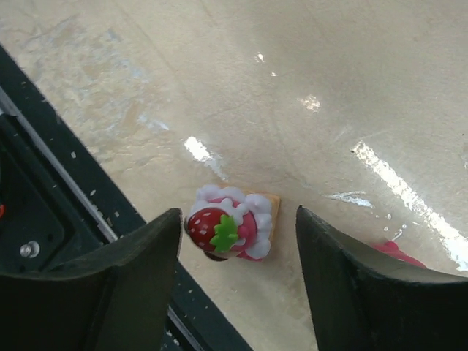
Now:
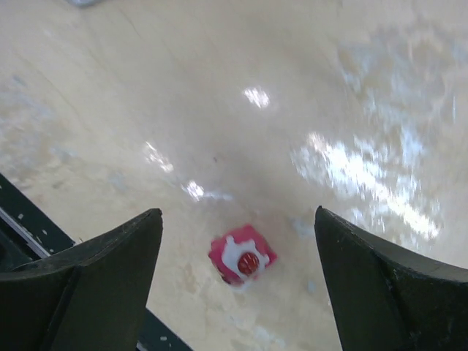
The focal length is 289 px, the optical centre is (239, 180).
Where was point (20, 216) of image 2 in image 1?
[92, 193]
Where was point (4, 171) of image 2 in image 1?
[83, 138]
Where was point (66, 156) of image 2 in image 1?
[156, 127]
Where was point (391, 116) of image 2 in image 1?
out of view
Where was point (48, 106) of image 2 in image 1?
[143, 67]
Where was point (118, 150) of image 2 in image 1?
[223, 126]
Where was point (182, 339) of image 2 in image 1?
out of view
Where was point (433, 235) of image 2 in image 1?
out of view
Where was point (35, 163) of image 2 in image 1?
[119, 132]
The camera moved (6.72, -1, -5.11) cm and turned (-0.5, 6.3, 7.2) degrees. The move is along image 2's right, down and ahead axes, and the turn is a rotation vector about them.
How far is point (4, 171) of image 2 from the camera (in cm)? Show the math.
Match in image 1: (83, 138)
Lens distortion: too large to triangulate
Depth by eye ~ 27.1 cm
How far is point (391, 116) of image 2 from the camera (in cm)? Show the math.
Match in image 1: out of view, so can't triangulate
Depth by eye ~ 21.3 cm
